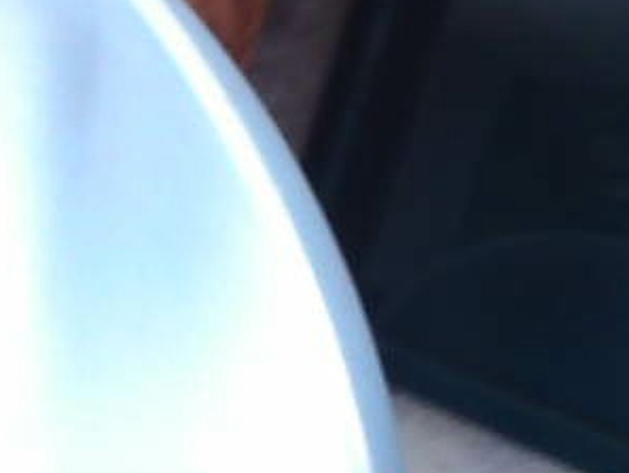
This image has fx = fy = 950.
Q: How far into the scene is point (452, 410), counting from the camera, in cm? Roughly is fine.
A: 24 cm
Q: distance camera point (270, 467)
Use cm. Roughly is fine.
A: 13 cm
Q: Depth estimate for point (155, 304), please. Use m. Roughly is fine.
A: 0.14 m
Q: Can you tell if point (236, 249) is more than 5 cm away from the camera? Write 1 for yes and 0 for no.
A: 1
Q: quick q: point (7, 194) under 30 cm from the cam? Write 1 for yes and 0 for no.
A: 1
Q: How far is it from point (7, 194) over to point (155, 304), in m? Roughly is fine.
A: 0.04 m
